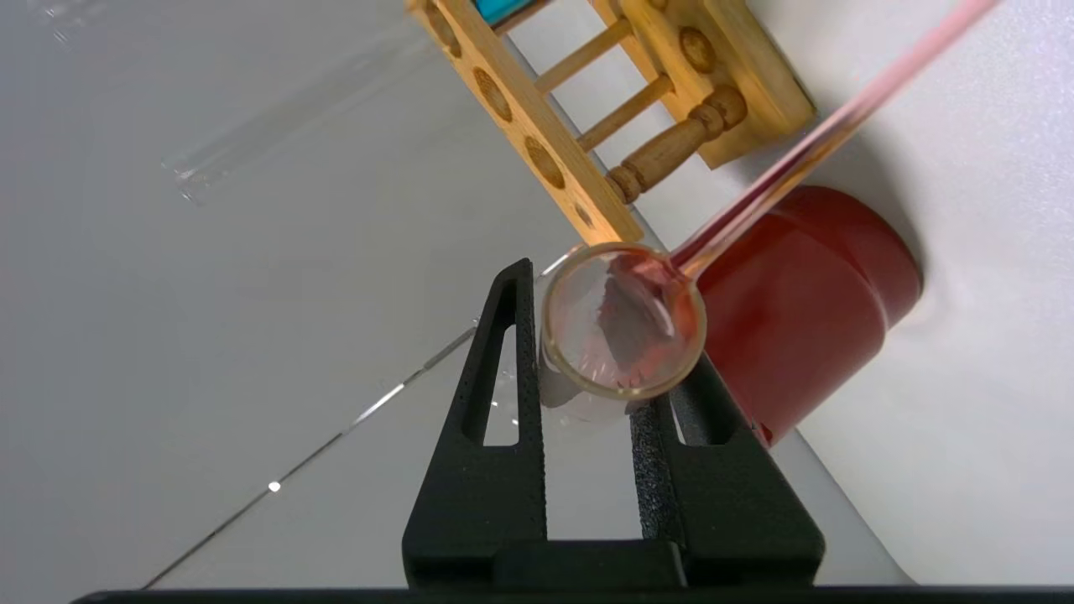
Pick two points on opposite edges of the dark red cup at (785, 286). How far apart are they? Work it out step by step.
Real size ≈ 6.8 cm
Endpoints: (742, 237), (859, 369)
Apparent size = √((859 - 742)² + (369 - 237)²) = 176 px
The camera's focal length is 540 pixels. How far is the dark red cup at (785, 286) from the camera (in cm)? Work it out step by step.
Depth = focal length × real size / apparent size = 540 × 6.8 / 176 = 20.9 cm
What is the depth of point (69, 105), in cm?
35.7
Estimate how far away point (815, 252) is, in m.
0.20
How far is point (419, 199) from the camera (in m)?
0.39
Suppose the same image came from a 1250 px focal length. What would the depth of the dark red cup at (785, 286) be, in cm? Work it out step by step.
Depth = focal length × real size / apparent size = 1250 × 6.8 / 176 = 48.3 cm
